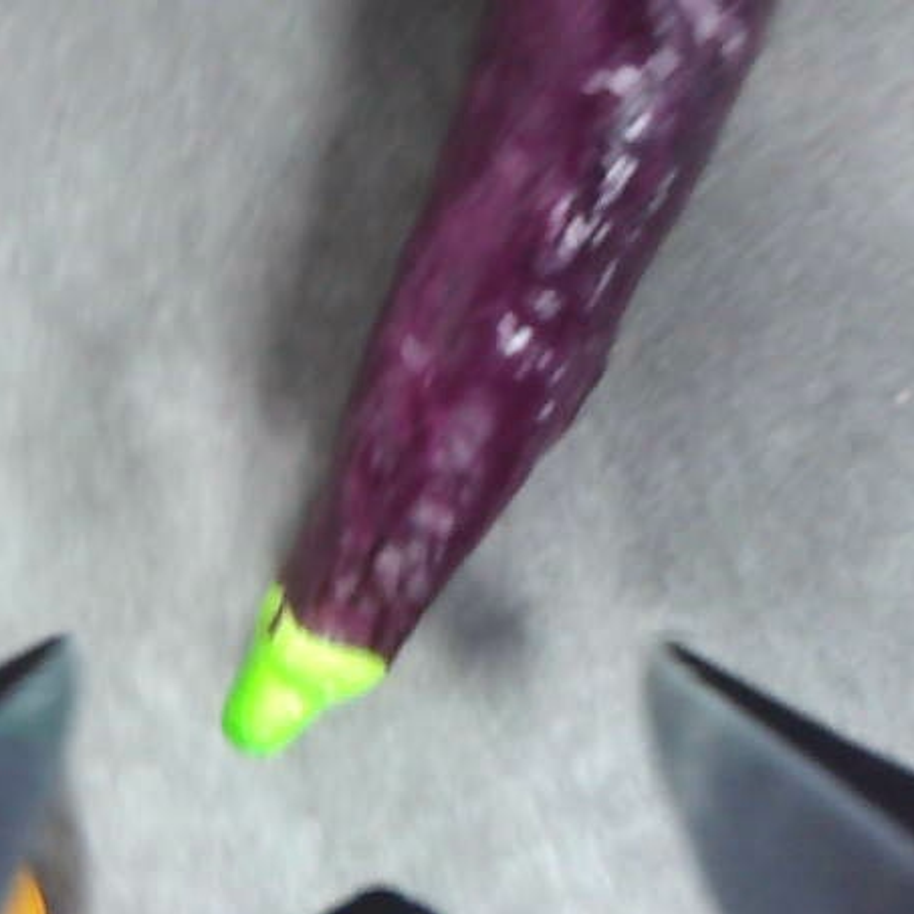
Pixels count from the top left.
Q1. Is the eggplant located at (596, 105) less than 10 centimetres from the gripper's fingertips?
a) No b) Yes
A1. b

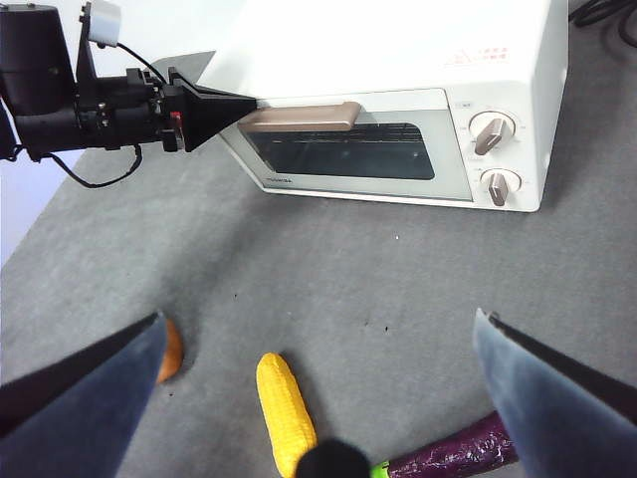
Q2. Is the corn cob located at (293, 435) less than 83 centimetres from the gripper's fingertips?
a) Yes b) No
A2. a

